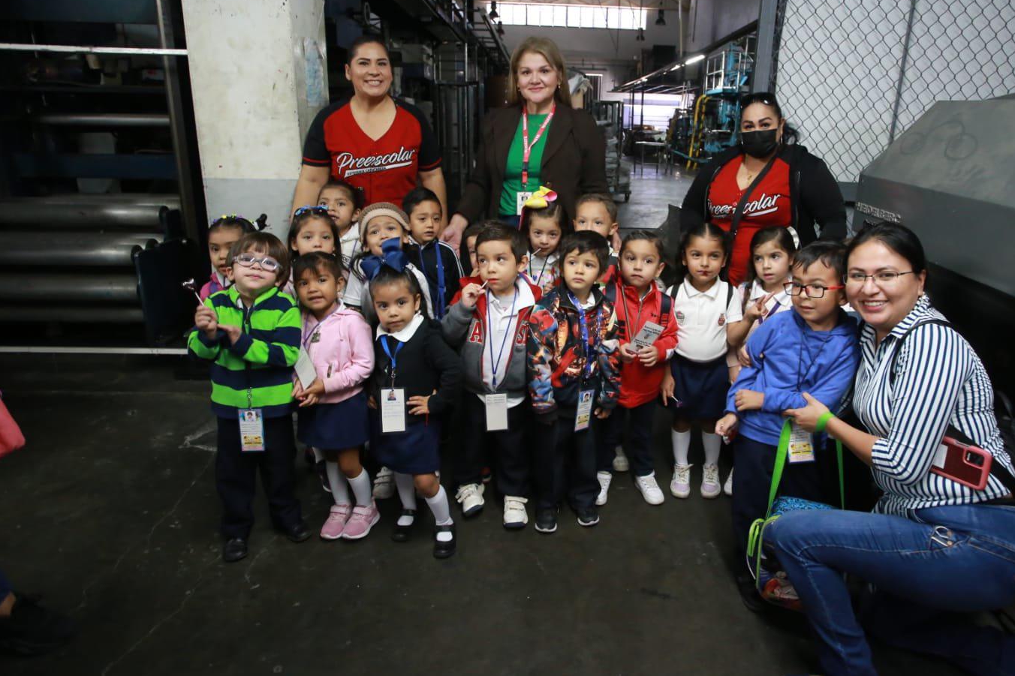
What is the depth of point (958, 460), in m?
1.543
